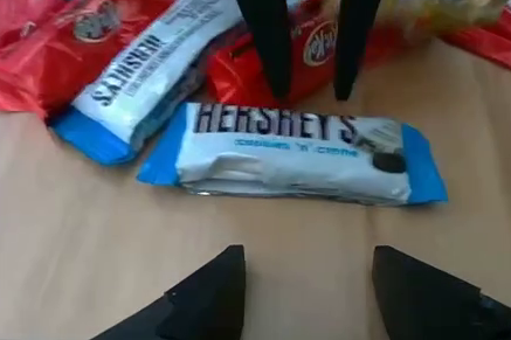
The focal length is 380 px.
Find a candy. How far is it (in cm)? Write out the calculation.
Position in the image: (237, 151)
Edges: (158, 145), (433, 163)
Size in pixels = √((433 − 158)² + (163 − 145)²) = 276 px
True size ≈ 8.7 cm
Depth = focal length × true size ÷ size in pixels = 380 × 8.7 ÷ 276 = 12.0 cm
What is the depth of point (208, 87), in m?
0.135
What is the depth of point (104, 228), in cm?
11.3
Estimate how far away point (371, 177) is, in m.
0.112
